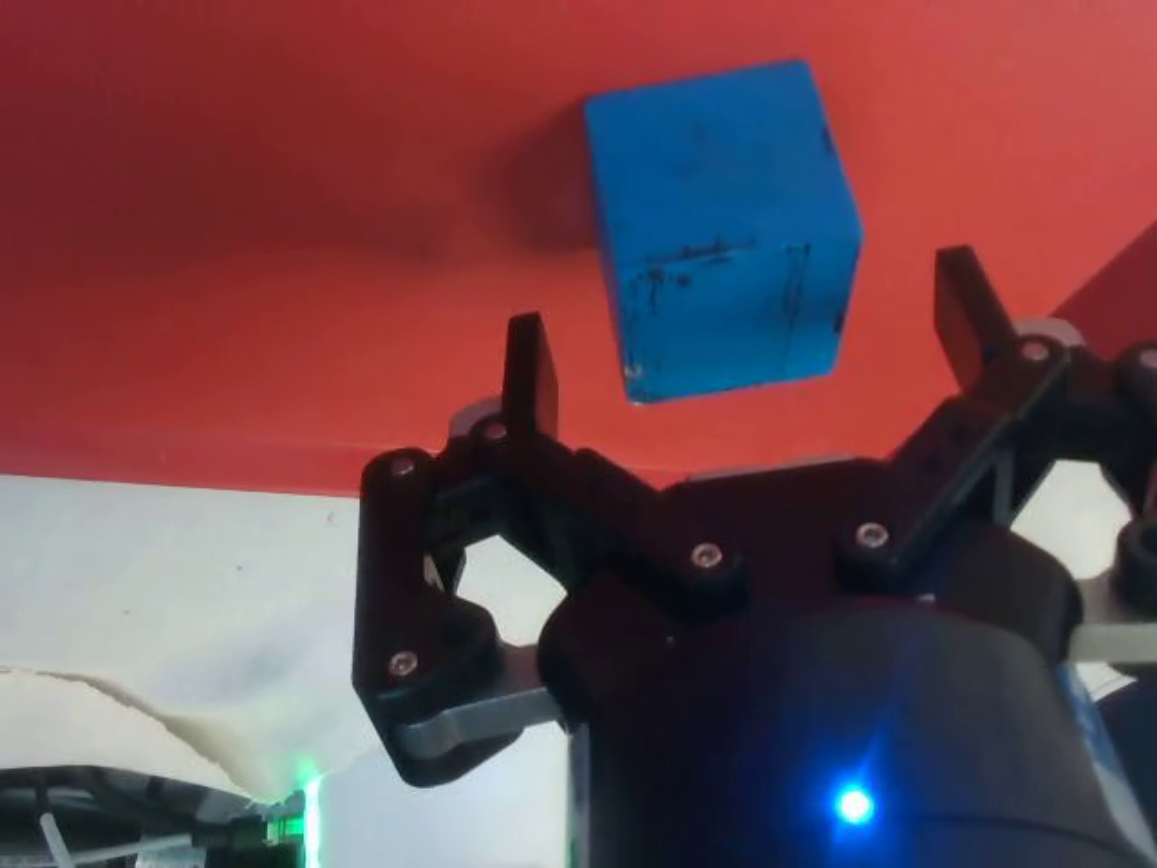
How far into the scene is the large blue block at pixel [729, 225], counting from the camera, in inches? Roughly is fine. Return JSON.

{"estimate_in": 8}

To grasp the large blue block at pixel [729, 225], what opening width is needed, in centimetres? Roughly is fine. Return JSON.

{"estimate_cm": 5}

